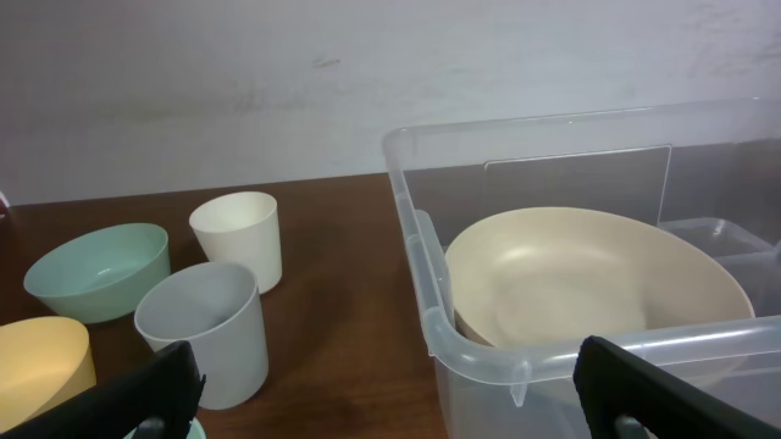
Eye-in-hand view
Tell me how far the end effector's fingertips are from the green bowl near (93, 276). (Unit: mm)
=> 445
